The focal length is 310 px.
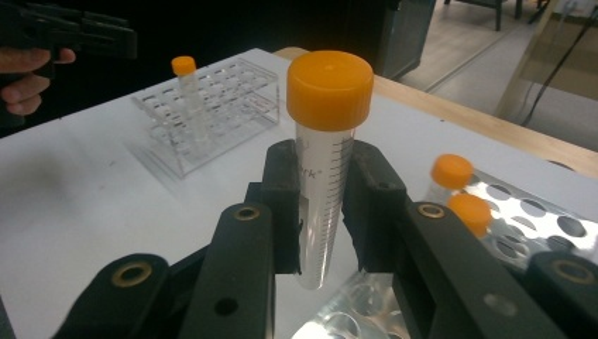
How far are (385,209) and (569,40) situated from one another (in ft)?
5.08

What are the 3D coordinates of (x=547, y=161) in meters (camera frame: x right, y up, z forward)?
(0.305, 0.009, 0.373)

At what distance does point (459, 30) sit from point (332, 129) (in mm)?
3495

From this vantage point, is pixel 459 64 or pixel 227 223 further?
pixel 459 64

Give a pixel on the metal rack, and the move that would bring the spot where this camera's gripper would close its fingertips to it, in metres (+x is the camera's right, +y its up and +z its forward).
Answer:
(526, 221), offset (0.151, -0.030, 0.101)

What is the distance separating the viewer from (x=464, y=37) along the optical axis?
2767mm

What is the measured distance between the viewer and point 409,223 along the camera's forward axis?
7.1cm

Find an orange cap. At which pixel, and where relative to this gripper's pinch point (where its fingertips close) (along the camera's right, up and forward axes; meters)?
[329,93], offset (-0.003, 0.022, -0.050)

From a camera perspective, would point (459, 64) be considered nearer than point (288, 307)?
No

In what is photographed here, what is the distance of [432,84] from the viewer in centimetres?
205.8

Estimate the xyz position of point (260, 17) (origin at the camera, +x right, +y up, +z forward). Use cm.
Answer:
(-13.0, 51.4, 103.8)

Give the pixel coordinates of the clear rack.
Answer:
(227,106)

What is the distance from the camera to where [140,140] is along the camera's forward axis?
1.311 ft

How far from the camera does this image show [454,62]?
7.656ft

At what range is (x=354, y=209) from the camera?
8.7 cm

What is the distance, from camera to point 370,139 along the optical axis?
1.330ft

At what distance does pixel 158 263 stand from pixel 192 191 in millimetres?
288

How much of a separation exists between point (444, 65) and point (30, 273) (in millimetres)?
2570

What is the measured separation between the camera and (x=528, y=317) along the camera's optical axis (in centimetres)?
4.6

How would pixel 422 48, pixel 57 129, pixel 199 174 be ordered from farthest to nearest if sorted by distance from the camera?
pixel 422 48, pixel 57 129, pixel 199 174
